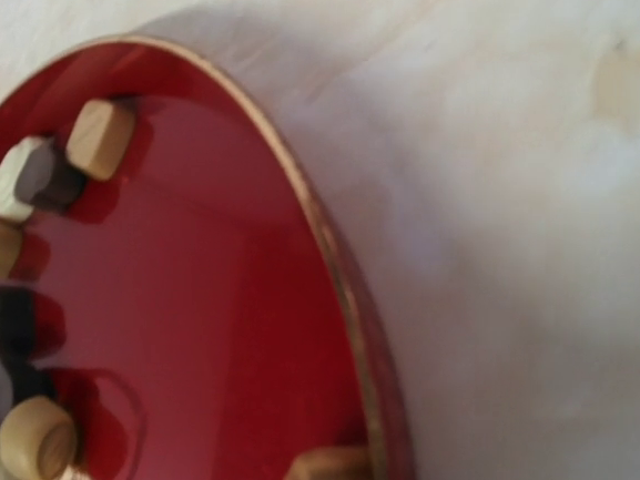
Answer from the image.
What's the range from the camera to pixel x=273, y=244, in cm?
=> 13.6 cm
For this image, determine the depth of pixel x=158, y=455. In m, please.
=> 0.144 m
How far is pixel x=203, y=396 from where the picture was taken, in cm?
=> 13.9 cm
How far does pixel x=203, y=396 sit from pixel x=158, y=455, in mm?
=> 24 mm
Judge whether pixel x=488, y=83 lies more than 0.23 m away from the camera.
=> Nope
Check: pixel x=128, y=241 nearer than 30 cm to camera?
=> Yep
